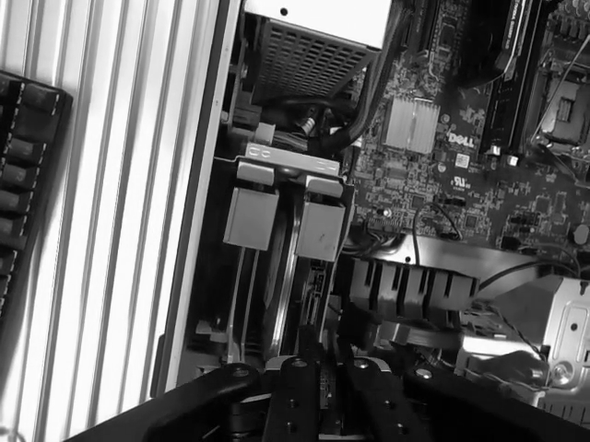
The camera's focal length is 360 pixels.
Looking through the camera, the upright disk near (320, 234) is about 0.174 m away.
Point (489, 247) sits 0.349 m from the camera.
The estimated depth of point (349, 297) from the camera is 0.248 m.
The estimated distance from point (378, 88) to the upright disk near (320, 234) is 0.117 m.
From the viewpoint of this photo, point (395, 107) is 0.307 m away.
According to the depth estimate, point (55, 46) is 0.286 m from the camera.
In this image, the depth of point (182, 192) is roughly 0.317 m.
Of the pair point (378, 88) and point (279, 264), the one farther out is point (378, 88).
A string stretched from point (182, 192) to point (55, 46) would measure 0.150 m.
